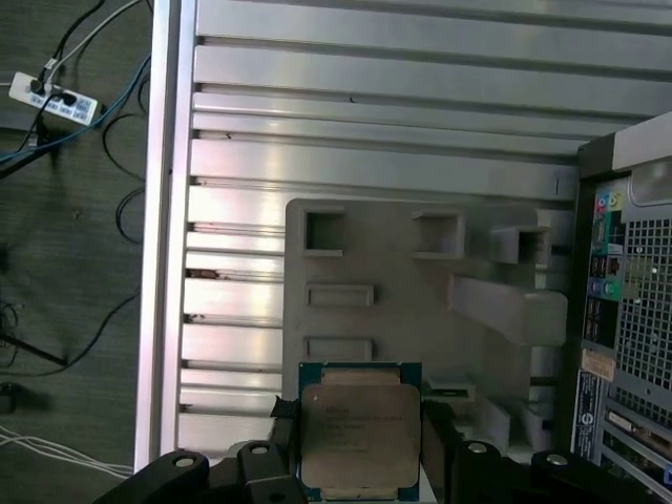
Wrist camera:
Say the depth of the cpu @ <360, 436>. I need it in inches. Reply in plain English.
The cpu @ <360, 436> lies at roughly 5.8 in from the camera.
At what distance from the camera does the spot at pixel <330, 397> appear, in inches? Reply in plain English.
The spot at pixel <330, 397> is at a depth of 5.8 in.
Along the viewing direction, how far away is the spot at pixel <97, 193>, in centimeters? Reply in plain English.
Seen from the camera, the spot at pixel <97, 193> lies at a depth of 115.5 cm.
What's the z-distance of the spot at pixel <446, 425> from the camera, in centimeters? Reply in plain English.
The z-distance from the camera to the spot at pixel <446, 425> is 13.3 cm.
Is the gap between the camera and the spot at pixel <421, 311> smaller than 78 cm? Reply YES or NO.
YES
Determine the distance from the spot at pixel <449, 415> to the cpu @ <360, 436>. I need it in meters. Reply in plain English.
Taking depth into account, the spot at pixel <449, 415> and the cpu @ <360, 436> are 0.032 m apart.
